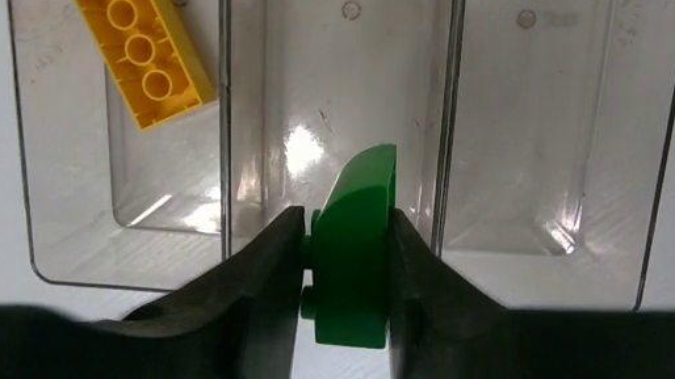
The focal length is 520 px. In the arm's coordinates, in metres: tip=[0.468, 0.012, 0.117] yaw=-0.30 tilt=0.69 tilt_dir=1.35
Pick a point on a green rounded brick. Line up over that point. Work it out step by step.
Green rounded brick: at (355, 251)
Where the gripper would land: (343, 221)
Gap right in the picture ~ 0.006 m
Gap up in the picture ~ -0.001 m
Picture right, in the arm's axes = (cos(yaw), sin(yaw)) = (cos(-0.30), sin(-0.30)) = (0.955, -0.296)
Picture up, in the arm's axes = (-sin(yaw), cos(yaw)) = (0.296, 0.955)
Move = gap right * picture right + gap up * picture up = 0.006 * (0.955, -0.296) + (-0.001) * (0.296, 0.955) = (0.005, -0.003) m
New position = tip + move = (0.468, 0.012) + (0.005, -0.003) = (0.473, 0.009) m
Length of the move = sqrt(0.005**2 + (-0.003)**2) = 0.006 m
Lined up before the move (within 0.02 m)? 0.006 < 0.02, so yes
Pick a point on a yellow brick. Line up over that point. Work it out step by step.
Yellow brick: at (142, 45)
Where the gripper would land: (343, 221)
Gap right in the picture ~ -0.095 m
Gap up in the picture ~ 0.052 m
Picture right, in the arm's axes = (cos(yaw), sin(yaw)) = (cos(-0.30), sin(-0.30)) = (0.955, -0.296)
Picture up, in the arm's axes = (-sin(yaw), cos(yaw)) = (0.296, 0.955)
Move = gap right * picture right + gap up * picture up = -0.095 * (0.955, -0.296) + 0.052 * (0.296, 0.955) = (-0.075, 0.078) m
New position = tip + move = (0.468, 0.012) + (-0.075, 0.078) = (0.393, 0.090) m
Length of the move = sqrt((-0.075)**2 + 0.078**2) = 0.108 m
Lined up before the move (within 0.02 m)? 0.108 >= 0.02, so no
